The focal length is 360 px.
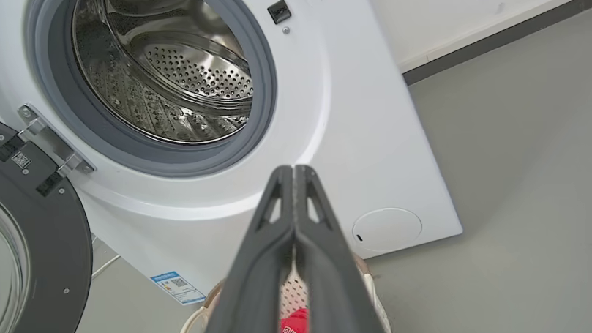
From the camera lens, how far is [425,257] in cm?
65.9

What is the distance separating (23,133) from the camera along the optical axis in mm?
516

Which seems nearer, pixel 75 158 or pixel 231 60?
pixel 75 158

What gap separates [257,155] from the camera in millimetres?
555

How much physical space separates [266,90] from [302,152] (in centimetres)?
11.1

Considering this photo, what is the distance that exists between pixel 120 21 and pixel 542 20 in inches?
42.23

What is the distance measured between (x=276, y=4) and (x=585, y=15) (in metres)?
0.938

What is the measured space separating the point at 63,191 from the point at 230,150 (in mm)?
268

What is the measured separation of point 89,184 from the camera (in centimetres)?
61.4

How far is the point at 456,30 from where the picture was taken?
977mm

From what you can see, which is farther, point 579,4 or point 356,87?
point 579,4

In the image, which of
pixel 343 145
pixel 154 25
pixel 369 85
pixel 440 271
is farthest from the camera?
pixel 154 25

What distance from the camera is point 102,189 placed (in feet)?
2.037

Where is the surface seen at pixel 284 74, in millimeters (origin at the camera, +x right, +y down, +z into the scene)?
(-16, -122, 472)

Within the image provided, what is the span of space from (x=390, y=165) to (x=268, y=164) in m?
0.185

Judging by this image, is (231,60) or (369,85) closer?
(369,85)

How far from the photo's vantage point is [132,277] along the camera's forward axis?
1.085 meters

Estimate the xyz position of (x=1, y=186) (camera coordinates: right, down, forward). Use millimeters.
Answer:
(-408, 27, 481)

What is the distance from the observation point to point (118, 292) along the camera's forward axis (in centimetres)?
106.5

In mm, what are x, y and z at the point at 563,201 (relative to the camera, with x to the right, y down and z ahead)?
(446, 58, 605)

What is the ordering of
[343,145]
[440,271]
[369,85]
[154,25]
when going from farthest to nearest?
[154,25]
[440,271]
[343,145]
[369,85]

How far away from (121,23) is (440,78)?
0.858 metres

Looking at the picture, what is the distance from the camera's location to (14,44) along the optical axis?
0.469m
